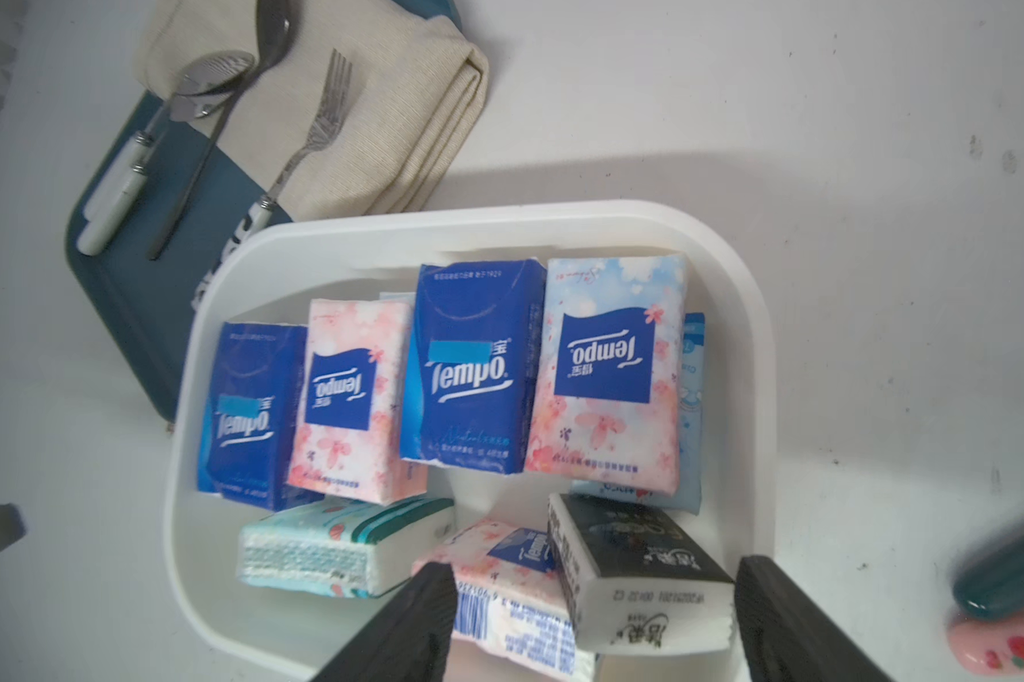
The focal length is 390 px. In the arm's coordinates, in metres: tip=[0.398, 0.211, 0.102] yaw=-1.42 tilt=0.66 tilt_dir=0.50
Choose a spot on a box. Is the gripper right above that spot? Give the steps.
Box: at (469, 218)
Going straight down, the gripper lands at: (593, 551)
Error right in the picture: about -0.048 m
Error up in the picture: about 0.102 m
Picture right, in the arm's axes = (cos(yaw), sin(yaw)) = (cos(-1.42), sin(-1.42)) = (0.150, -0.989)
Picture up, in the arm's axes = (-sin(yaw), cos(yaw)) = (0.989, 0.150)
Move = error right * picture right + error up * picture up = -0.048 * (0.150, -0.989) + 0.102 * (0.989, 0.150) = (0.094, 0.063) m
New position = tip + move = (0.398, 0.211) + (0.094, 0.063) = (0.492, 0.274) m
Length of the move = sqrt(0.094^2 + 0.063^2) = 0.113 m
Lined up (within 0.02 m)? 0.113 >= 0.02, so no
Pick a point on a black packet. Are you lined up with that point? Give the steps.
Black packet: at (635, 554)
Going straight down, the gripper lands at: (593, 551)
Error right in the picture: about 0.011 m
Error up in the picture: about -0.003 m
Picture right, in the arm's axes = (cos(yaw), sin(yaw)) = (cos(-1.42), sin(-1.42)) = (0.150, -0.989)
Picture up, in the arm's axes = (-sin(yaw), cos(yaw)) = (0.989, 0.150)
Move = error right * picture right + error up * picture up = 0.011 * (0.150, -0.989) + (-0.003) * (0.989, 0.150) = (-0.001, -0.011) m
New position = tip + move = (0.398, 0.211) + (-0.001, -0.011) = (0.397, 0.200) m
Length of the move = sqrt((-0.001)^2 + (-0.011)^2) = 0.011 m
Lined up (within 0.02 m)? 0.011 < 0.02, so yes
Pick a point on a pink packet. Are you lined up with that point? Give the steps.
Pink packet: at (498, 566)
Going straight down, the gripper lands at: (593, 551)
Error right in the picture: about -0.042 m
Error up in the picture: about -0.018 m
Picture right, in the arm's axes = (cos(yaw), sin(yaw)) = (cos(-1.42), sin(-1.42)) = (0.150, -0.989)
Picture up, in the arm's axes = (-sin(yaw), cos(yaw)) = (0.989, 0.150)
Move = error right * picture right + error up * picture up = -0.042 * (0.150, -0.989) + (-0.018) * (0.989, 0.150) = (-0.024, 0.039) m
New position = tip + move = (0.398, 0.211) + (-0.024, 0.039) = (0.374, 0.250) m
Length of the move = sqrt((-0.024)^2 + 0.039^2) = 0.046 m
Lined up (within 0.02 m)? 0.046 >= 0.02, so no
